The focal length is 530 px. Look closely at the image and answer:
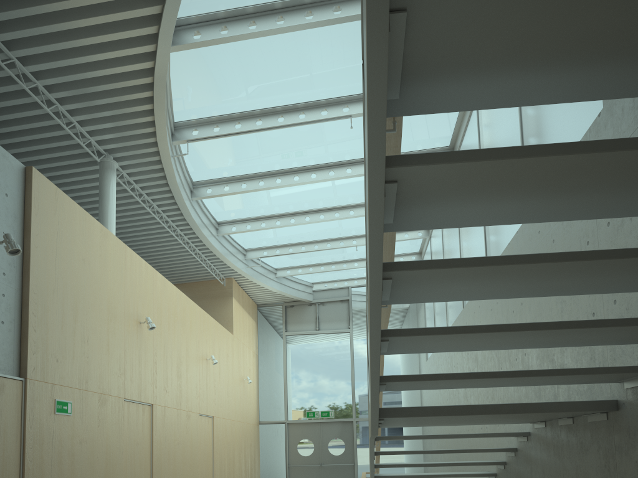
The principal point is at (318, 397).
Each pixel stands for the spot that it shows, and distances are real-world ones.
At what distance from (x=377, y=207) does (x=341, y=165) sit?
7935 mm

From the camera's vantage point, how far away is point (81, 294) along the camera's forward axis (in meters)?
5.91

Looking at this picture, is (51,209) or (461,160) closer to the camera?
(461,160)

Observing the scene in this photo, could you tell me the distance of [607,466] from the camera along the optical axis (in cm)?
353

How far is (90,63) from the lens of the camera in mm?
5471

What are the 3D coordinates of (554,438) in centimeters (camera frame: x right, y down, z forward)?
(200, 35, 451)

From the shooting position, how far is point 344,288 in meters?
15.7

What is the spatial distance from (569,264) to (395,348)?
98 cm

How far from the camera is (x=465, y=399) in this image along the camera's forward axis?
27.8ft

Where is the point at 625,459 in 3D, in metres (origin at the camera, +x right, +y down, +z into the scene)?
(1.90, 0.39, 3.28)

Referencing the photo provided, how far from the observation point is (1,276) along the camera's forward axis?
470 cm

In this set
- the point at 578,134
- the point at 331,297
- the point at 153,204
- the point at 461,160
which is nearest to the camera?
the point at 461,160

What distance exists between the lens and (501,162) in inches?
62.0

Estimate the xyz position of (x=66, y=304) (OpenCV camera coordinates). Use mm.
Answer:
(-2668, -988, 5604)

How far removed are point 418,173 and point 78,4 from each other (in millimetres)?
4755

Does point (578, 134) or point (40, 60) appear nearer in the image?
point (578, 134)

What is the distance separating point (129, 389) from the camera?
701 cm

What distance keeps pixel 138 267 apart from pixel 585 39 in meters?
6.97

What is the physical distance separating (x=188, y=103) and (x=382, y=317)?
4749 mm

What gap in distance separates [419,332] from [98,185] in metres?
7.21

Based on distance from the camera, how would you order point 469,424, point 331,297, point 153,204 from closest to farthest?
point 469,424, point 153,204, point 331,297

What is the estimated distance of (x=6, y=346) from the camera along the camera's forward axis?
474cm
